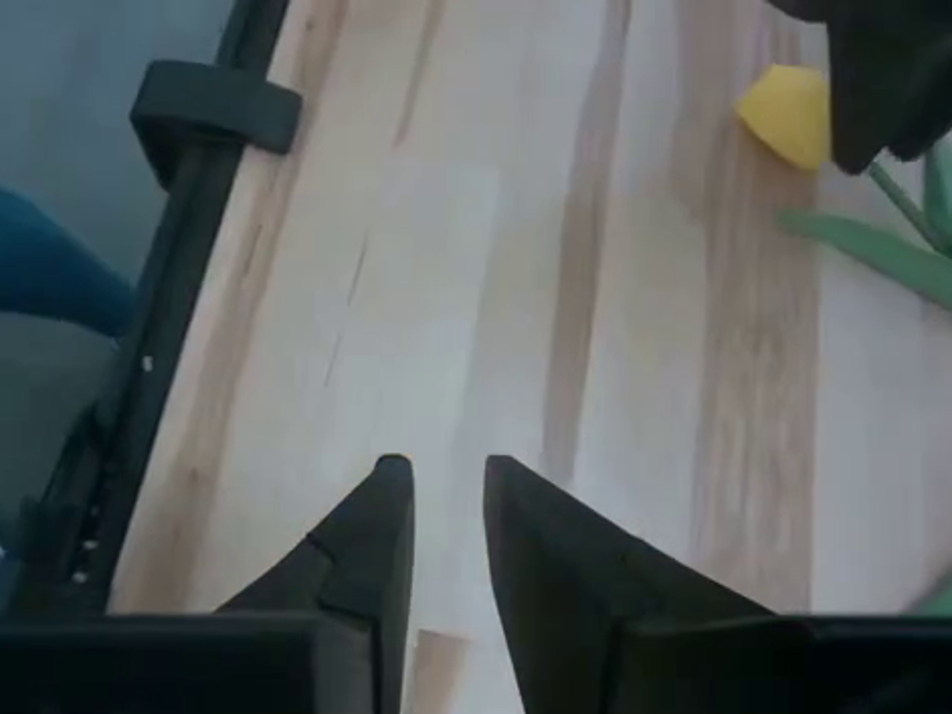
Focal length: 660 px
> How far must I push the gripper forward so the fingertips line up with the long leaf at (924, 272)?
Close to 166 mm.
> Should the end effector go left or right so it's aligned with the long leaf at (924, 272)?
Right, as far as I can tell.
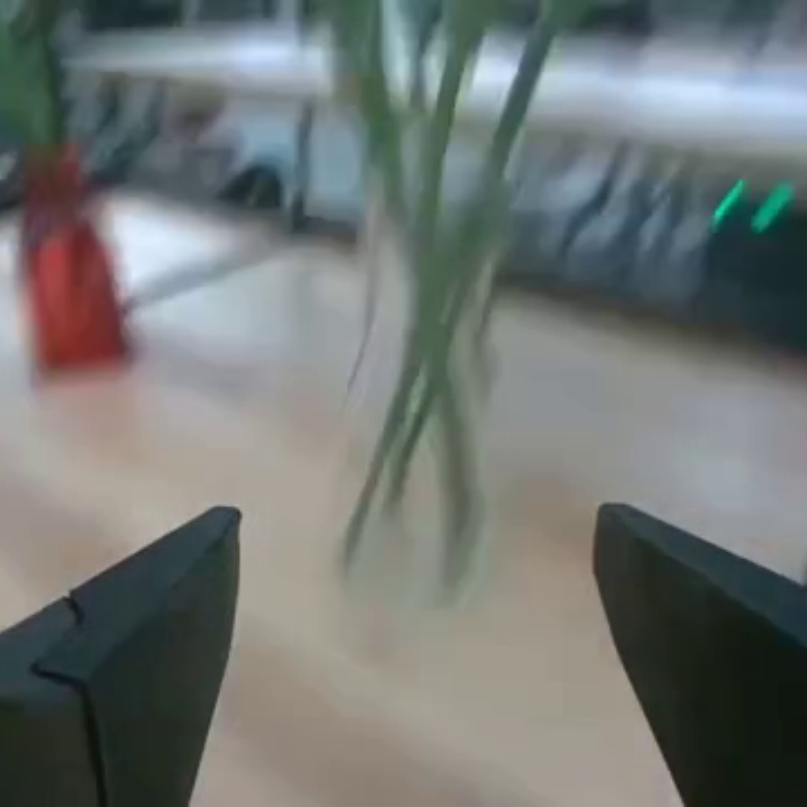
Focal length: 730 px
> How far must I push the gripper forward so the fingertips line up with the red vase at (66, 261)?
Close to 270 mm.
> Should the end effector go left or right so it's aligned with the red vase at (66, 261)?
Left, as far as I can tell.
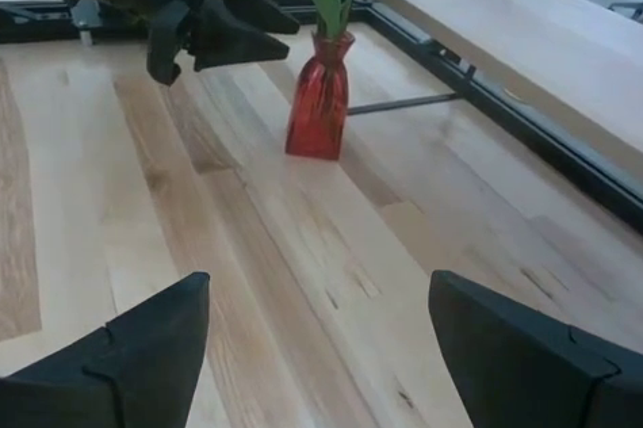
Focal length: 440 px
> How far must I push the gripper forward so the fingertips line up with the red vase at (314, 130)?
Close to 311 mm.
